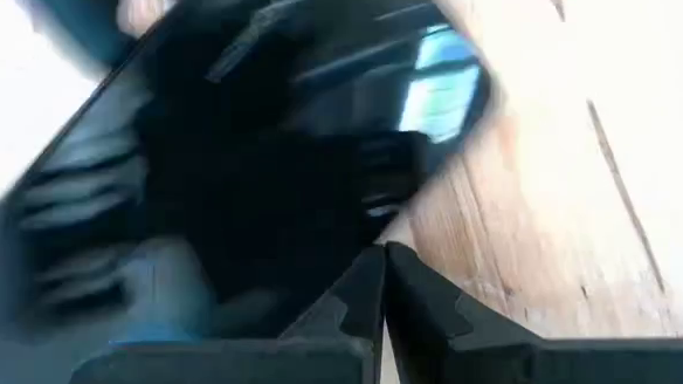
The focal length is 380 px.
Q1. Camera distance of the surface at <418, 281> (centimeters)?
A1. About 7.9 centimeters

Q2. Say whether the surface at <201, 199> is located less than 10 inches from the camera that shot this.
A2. Yep

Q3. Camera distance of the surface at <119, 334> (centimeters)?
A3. About 12.2 centimeters

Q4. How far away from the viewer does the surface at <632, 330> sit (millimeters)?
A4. About 90 millimeters

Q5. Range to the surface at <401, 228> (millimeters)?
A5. About 109 millimeters

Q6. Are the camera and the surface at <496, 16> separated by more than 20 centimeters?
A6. Nope

